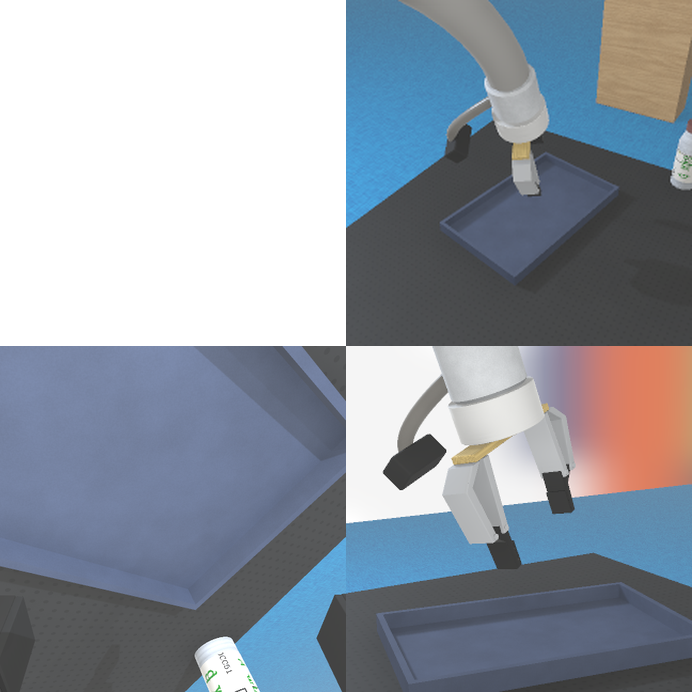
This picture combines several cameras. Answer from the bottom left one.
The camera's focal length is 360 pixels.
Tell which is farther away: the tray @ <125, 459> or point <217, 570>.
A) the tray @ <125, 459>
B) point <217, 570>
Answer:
B) point <217, 570>
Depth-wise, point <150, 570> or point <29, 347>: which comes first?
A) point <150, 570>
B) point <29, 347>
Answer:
B) point <29, 347>
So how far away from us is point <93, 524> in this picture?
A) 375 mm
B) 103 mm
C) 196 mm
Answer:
C) 196 mm
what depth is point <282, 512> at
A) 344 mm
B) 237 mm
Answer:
B) 237 mm
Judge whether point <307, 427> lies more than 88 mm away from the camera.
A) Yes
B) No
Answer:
A) Yes
